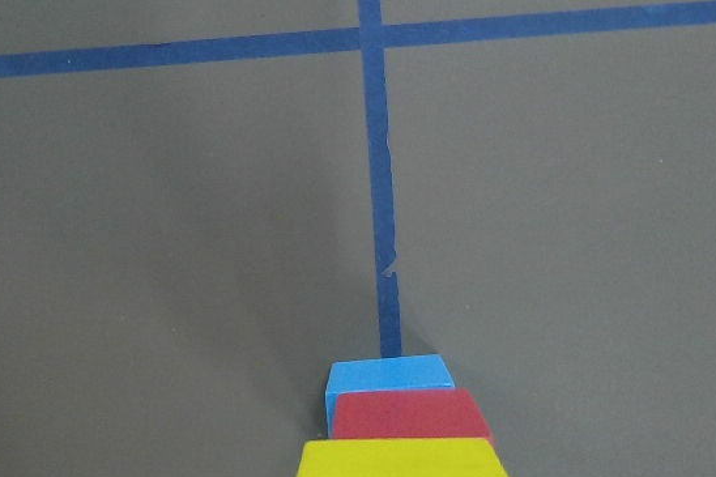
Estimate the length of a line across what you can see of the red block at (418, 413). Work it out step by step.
Physical size ≈ 5.1 cm
Edges: (335, 411), (483, 416)
Size in pixels = √((483 - 335)² + (416 - 411)²) = 148 px
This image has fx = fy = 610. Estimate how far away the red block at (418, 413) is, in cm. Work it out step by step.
Depth = focal length · physical size / size in pixels = 610 · 5.1 / 148 = 21.0 cm
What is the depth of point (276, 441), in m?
0.28
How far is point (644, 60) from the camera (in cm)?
27.0
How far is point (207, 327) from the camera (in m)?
0.28
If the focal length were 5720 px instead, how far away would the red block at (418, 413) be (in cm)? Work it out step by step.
Depth = focal length · physical size / size in pixels = 5720 · 5.1 / 148 = 197.1 cm
